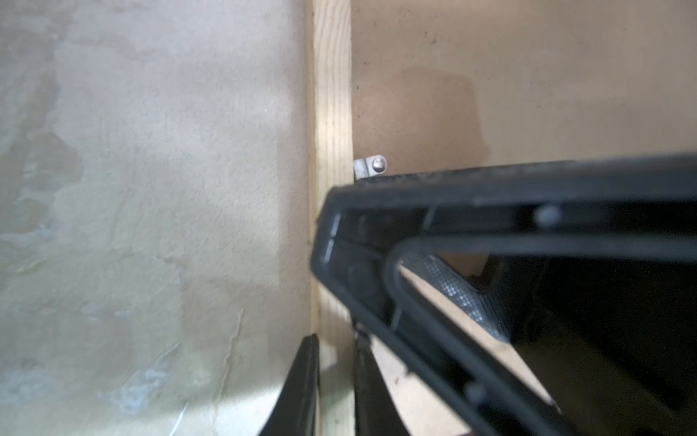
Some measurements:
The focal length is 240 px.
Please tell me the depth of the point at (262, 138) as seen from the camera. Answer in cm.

about 10.2 cm

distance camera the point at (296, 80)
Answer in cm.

about 10.5 cm

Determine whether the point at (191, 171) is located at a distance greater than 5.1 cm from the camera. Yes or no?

yes

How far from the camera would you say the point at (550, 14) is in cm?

about 13.4 cm

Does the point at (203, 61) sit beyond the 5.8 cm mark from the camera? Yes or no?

yes

